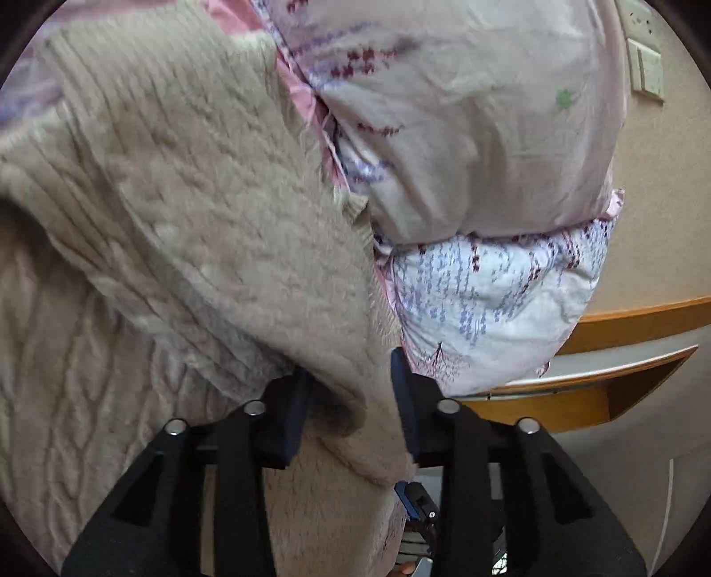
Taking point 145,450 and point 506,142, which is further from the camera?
point 506,142

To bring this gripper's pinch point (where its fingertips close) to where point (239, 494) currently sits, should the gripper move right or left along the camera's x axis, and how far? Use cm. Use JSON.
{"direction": "left", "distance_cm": 2.5}

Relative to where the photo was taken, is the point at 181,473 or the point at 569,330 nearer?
the point at 181,473

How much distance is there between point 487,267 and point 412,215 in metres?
0.116

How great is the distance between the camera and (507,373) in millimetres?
412

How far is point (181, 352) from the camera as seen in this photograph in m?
0.076

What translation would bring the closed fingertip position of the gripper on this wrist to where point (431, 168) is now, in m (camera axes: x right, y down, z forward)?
(0.057, -0.123, 0.050)

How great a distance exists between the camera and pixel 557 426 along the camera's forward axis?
1199mm

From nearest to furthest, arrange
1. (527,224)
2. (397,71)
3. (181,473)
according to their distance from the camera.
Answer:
(181,473)
(397,71)
(527,224)

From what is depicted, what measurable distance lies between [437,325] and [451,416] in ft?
0.890

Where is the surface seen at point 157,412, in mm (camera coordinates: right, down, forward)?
(-62, 39, 63)

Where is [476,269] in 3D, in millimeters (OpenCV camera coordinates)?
(133, -22, 278)

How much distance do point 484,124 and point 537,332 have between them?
1.127 ft

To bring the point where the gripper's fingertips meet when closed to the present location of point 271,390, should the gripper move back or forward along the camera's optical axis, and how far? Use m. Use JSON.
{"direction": "back", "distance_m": 0.046}

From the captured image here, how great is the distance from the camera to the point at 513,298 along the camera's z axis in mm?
299

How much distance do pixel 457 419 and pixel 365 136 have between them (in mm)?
178

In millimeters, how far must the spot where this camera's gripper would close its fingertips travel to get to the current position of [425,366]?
295

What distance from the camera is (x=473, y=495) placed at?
0.141 ft

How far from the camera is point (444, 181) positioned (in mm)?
191

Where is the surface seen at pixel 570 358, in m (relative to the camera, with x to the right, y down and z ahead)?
(0.636, 0.203, 0.596)

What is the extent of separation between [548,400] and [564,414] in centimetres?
16.5

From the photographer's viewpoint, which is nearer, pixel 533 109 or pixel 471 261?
pixel 533 109

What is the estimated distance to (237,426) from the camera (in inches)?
2.54

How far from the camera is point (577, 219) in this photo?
9.58 inches

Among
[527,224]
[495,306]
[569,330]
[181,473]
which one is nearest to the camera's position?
[181,473]

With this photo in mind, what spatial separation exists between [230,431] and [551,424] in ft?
6.265

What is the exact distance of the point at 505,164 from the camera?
0.552 ft
